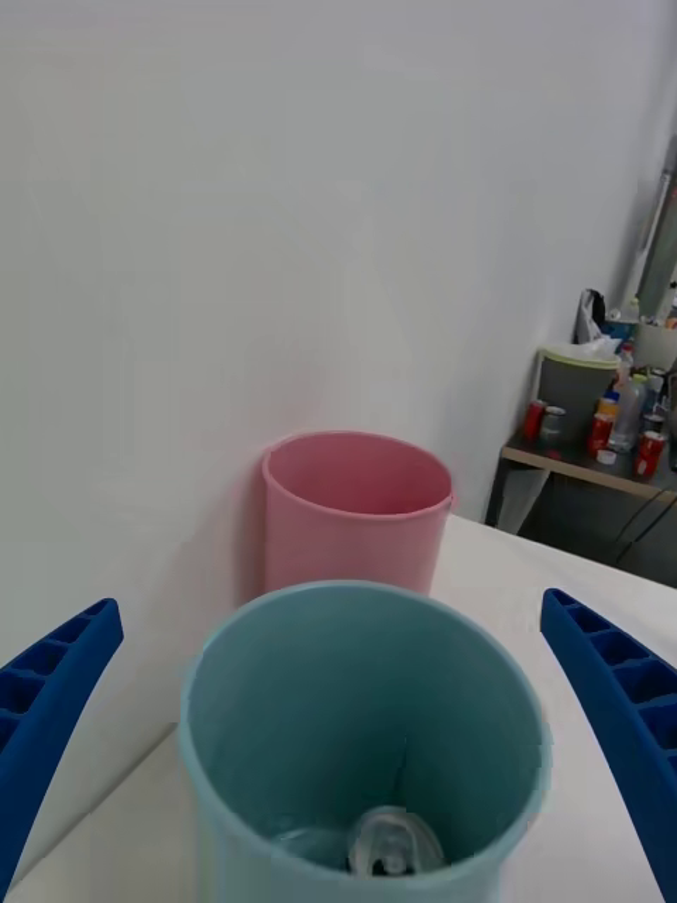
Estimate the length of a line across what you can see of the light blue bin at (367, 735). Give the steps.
Physical span ≈ 15.9 cm
Edges: (179, 742), (552, 742)
Span in pixels = 552 - 179 = 373 px
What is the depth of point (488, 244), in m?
0.893
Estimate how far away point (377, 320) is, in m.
0.620
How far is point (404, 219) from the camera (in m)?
0.604
